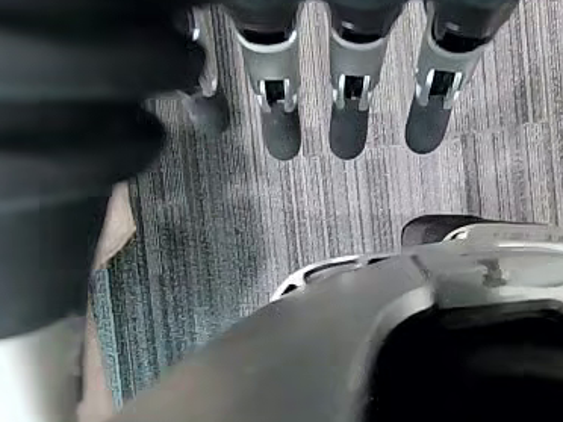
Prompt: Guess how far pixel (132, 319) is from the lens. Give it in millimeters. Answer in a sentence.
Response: From where the picture was taken, pixel (132, 319) is about 639 millimeters away.

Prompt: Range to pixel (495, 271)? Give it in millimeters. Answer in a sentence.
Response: Looking through the camera, pixel (495, 271) is about 147 millimeters away.

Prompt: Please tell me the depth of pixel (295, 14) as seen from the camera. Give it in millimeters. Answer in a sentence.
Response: Seen from the camera, pixel (295, 14) lies at a depth of 118 millimeters.

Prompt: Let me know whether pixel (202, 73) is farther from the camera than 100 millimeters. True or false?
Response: false

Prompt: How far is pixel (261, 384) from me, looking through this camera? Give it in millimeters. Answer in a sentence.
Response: In this image, the depth of pixel (261, 384) is roughly 87 millimeters.

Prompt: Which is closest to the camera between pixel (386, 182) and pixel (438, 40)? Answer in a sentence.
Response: Between pixel (438, 40) and pixel (386, 182), the nearer to the camera turns out to be pixel (438, 40).

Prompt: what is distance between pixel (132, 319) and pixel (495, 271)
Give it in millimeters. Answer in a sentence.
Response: The direct distance between pixel (132, 319) and pixel (495, 271) works out to 580 millimeters.

